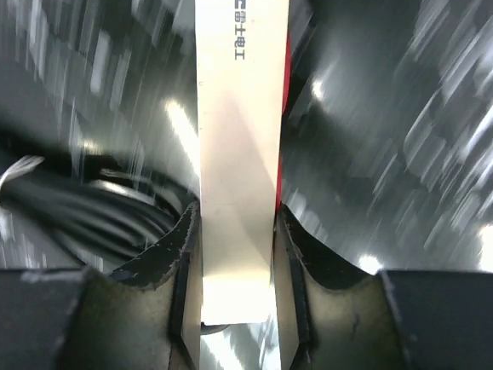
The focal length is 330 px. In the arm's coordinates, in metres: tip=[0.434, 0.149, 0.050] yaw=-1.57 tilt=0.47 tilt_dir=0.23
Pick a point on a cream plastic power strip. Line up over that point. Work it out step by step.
Cream plastic power strip: at (237, 114)
Going straight down, the gripper lands at: (240, 212)
Gap right in the image ≈ 0.002 m
Gap up in the image ≈ 0.050 m
Image right, in the arm's axes = (cos(yaw), sin(yaw)) = (cos(-1.57), sin(-1.57)) = (0.001, -1.000)
Image up, in the arm's axes = (-sin(yaw), cos(yaw)) = (1.000, 0.001)
Move = gap right * image right + gap up * image up = 0.002 * (0.001, -1.000) + 0.050 * (1.000, 0.001) = (0.050, -0.002) m
Goal = tip + move = (0.434, 0.149) + (0.050, -0.002) = (0.484, 0.147) m
Length of the move = sqrt(0.050^2 + (-0.002)^2) = 0.050 m
Lined up before the move (within 0.02 m)? 0.050 >= 0.02, so no
